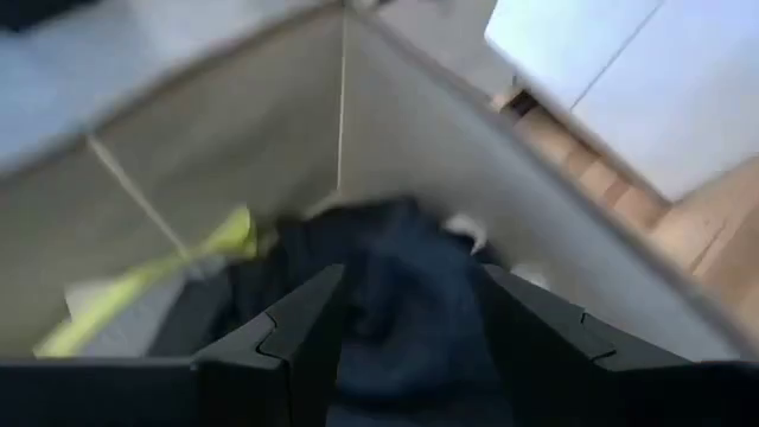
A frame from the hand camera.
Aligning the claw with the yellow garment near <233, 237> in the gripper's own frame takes 11.4 centimetres left and 4.9 centimetres down.
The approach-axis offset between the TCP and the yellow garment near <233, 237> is 14.8 centimetres.
